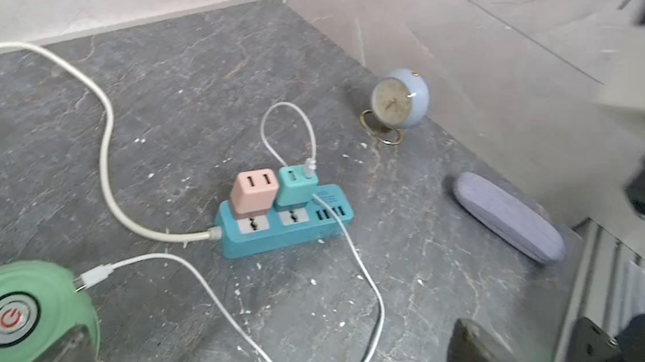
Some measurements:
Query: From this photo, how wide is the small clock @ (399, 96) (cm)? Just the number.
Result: 11.5
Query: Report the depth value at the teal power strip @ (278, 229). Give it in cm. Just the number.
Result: 41.7
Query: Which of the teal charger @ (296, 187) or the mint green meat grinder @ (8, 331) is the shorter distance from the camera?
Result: mint green meat grinder
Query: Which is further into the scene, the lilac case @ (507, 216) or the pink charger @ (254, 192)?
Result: lilac case
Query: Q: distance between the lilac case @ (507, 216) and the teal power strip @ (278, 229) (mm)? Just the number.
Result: 344
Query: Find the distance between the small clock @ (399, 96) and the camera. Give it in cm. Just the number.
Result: 60.0
